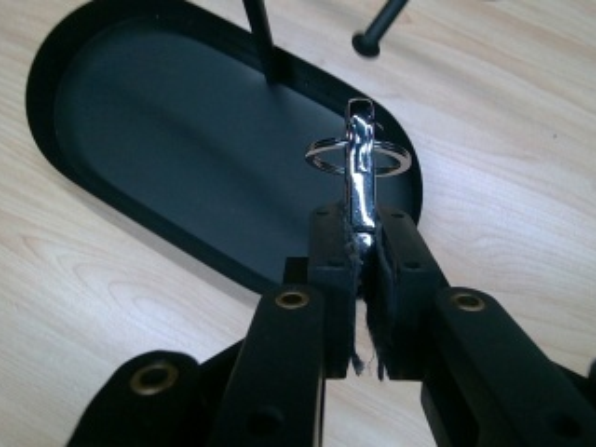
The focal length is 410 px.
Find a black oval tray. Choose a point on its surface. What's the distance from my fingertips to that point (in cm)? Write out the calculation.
Where the fingertips would meet: pixel (355, 254), depth ≈ 11.2 cm
Black oval tray: pixel (166, 125), depth ≈ 30.7 cm
Ahead = object depth - fingertip depth = 30.7 - 11.2 = 19.5 cm
Right of the fingertips ≈ -12.8 cm
Down from the fingertips ≈ -8.4 cm
Straight-line distance = √(ahead² + right² + down²) = √(19.5² + (-12.8)² + (-8.4)²) = 24.8 cm
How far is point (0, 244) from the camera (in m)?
0.298
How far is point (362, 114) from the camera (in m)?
0.087
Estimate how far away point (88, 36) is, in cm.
31.0
